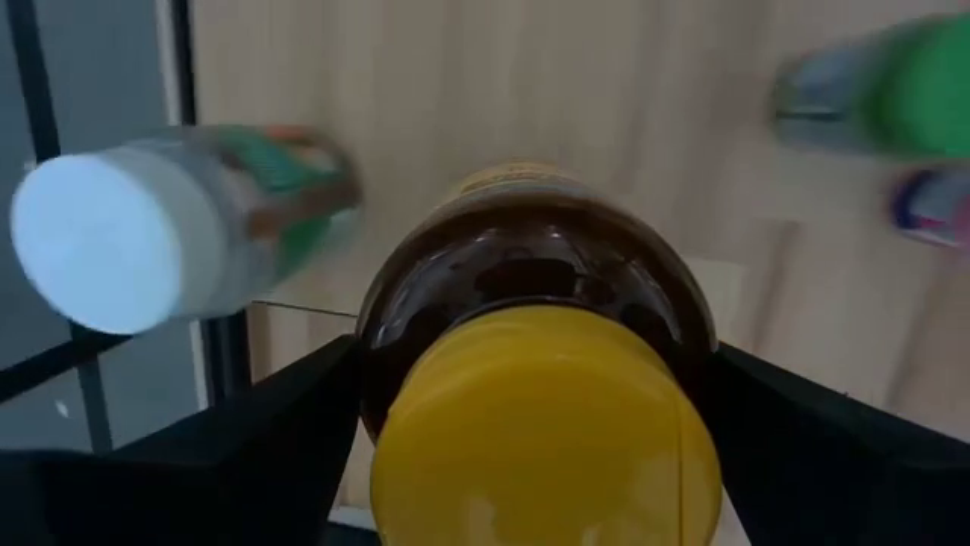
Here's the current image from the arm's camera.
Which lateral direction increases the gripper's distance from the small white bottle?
right
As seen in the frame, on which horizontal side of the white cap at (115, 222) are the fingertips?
right
